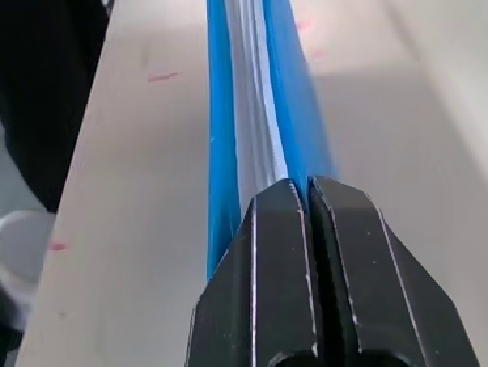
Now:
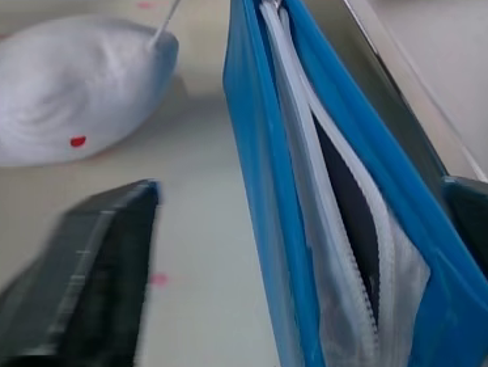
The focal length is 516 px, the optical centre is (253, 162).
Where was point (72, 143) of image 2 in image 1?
moved
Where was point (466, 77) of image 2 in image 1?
out of view
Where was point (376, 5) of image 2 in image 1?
out of view
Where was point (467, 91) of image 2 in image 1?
out of view
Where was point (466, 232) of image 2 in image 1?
on the gripper
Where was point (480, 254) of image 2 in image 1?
on the gripper
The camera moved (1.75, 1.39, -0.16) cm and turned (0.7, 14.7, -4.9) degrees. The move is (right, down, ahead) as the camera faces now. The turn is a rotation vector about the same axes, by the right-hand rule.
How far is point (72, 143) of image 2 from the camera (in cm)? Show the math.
Match in image 1: it moved, so can't triangulate
Estimated depth ≈ 19.2 cm
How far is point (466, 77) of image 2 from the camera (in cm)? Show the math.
Match in image 1: out of view, so can't triangulate
Estimated depth ≈ 23.7 cm
